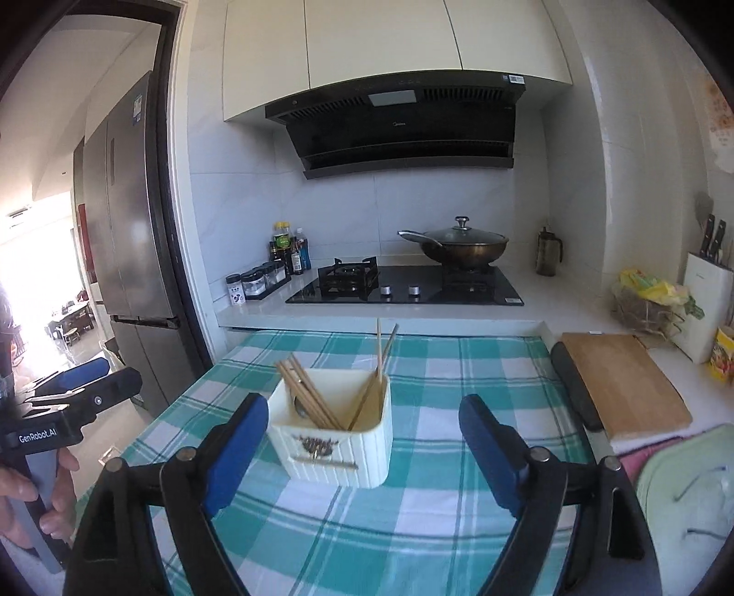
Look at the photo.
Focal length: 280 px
Query: How far does the camera sit from the surface at [314, 493]? A rough figure will do. Answer in a sentence.
Result: The estimated depth of the surface at [314, 493] from the camera is 34cm.
Query: What's the depth of the surface at [230, 108] in this frame? A rough figure will do. Answer in a sentence.
Result: The distance between the lens and the surface at [230, 108] is 77cm.
Query: The surface at [317, 499] vs the surface at [479, 112]: is the first one farther from the camera? (yes/no)
Result: no
